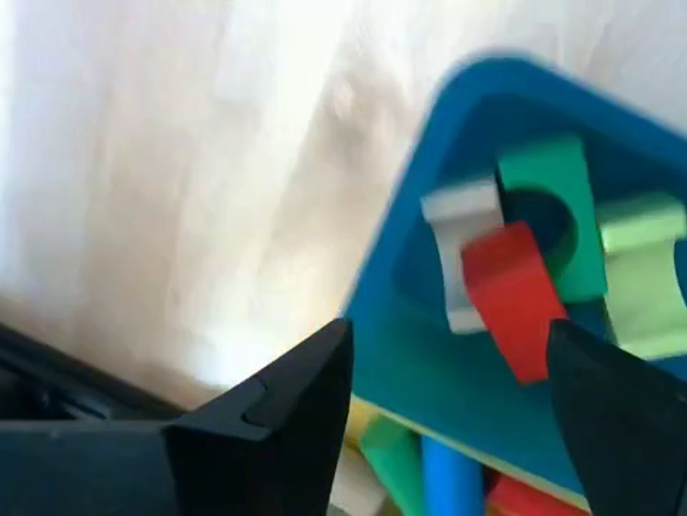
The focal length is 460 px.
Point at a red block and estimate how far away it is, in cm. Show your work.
Position in the image: (505, 273)
Opposite edges: (482, 321), (555, 289)
Span in pixels = sqrt((555 - 482)^2 + (321 - 289)^2) = 80 px
Physical span: about 3.0 cm
Distance = focal length * physical span / span in pixels = 460 * 3.0 / 80 = 17.2 cm
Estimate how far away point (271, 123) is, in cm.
20.7
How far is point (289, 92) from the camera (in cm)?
20.1
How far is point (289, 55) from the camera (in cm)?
19.4
